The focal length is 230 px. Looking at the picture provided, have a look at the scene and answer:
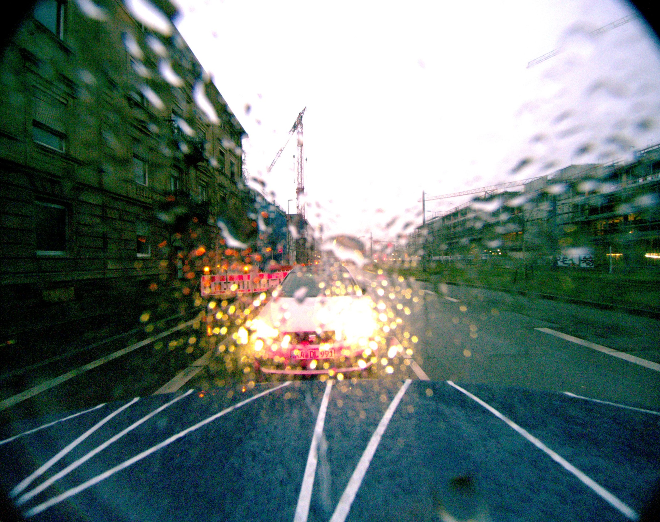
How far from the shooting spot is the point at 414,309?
7.48m

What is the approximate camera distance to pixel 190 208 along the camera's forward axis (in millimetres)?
15341

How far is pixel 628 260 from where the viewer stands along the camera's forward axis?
106 feet

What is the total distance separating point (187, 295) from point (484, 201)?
3304 inches

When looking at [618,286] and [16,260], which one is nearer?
[16,260]

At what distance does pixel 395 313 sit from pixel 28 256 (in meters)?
11.4

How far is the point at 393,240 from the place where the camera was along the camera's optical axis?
140ft

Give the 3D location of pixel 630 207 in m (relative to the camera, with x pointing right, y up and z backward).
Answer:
(45.97, 8.54, -35.57)

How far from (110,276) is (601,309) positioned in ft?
55.5

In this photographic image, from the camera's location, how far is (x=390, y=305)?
815 centimetres

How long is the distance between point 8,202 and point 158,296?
17.1ft

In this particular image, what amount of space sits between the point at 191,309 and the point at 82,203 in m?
5.79

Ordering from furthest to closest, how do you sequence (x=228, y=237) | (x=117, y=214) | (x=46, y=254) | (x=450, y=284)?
(x=228, y=237) > (x=450, y=284) > (x=117, y=214) > (x=46, y=254)

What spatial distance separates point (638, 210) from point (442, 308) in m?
51.9

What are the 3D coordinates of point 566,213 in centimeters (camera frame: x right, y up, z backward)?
(4667, 985, -4604)

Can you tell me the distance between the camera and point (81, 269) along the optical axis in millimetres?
8711

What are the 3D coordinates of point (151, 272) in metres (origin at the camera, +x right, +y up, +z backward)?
(-9.26, -0.44, -11.96)

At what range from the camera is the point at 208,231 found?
57.3 ft

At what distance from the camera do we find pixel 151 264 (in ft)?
39.1

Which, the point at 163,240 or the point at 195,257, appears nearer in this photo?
the point at 163,240

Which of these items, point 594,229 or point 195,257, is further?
point 594,229

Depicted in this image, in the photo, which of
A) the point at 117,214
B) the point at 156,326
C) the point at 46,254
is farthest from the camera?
the point at 117,214

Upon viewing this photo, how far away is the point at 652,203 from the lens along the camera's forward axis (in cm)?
3935
